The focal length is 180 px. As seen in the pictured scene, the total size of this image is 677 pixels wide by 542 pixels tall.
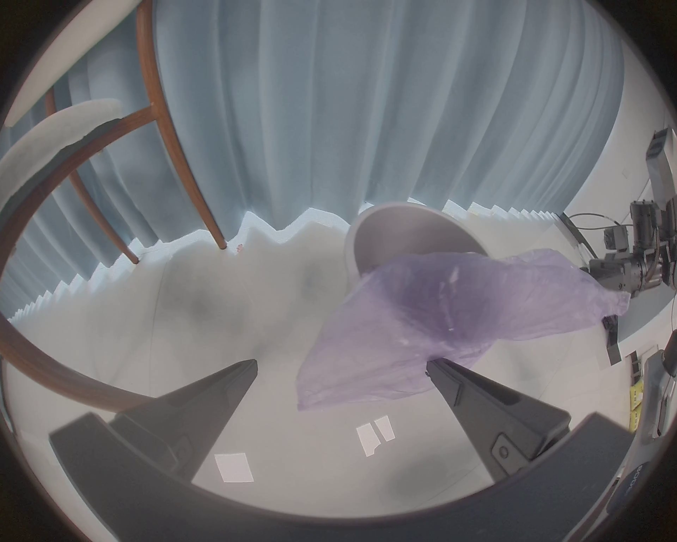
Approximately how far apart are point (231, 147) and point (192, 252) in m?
0.322

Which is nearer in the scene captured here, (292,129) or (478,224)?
(292,129)

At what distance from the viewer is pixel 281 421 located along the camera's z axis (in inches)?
10.54

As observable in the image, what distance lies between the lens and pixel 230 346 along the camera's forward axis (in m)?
0.339

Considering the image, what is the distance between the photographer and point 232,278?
43.0cm

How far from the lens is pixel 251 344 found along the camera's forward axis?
348 millimetres

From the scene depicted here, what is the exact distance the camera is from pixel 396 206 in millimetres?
261

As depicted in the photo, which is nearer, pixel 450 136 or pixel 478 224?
pixel 450 136

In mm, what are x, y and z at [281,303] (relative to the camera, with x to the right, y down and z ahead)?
(-133, 75, 409)

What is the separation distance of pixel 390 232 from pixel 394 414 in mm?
336

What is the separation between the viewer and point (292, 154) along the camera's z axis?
377mm

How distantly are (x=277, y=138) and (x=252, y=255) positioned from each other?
302 millimetres

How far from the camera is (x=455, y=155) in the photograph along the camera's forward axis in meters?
0.457

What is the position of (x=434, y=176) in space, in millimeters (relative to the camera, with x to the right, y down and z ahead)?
(332, -326, 546)

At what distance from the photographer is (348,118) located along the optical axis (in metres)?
0.324

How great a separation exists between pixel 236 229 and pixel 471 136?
0.749 m

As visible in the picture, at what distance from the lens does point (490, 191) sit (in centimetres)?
66.2

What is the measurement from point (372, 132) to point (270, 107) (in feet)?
0.693

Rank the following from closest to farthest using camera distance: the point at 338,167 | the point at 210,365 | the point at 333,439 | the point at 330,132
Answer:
the point at 333,439 → the point at 210,365 → the point at 330,132 → the point at 338,167

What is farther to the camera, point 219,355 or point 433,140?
point 433,140

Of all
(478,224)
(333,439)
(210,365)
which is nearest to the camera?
(333,439)

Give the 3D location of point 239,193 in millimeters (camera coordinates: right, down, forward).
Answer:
(-289, -227, 469)

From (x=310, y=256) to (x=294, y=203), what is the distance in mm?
157
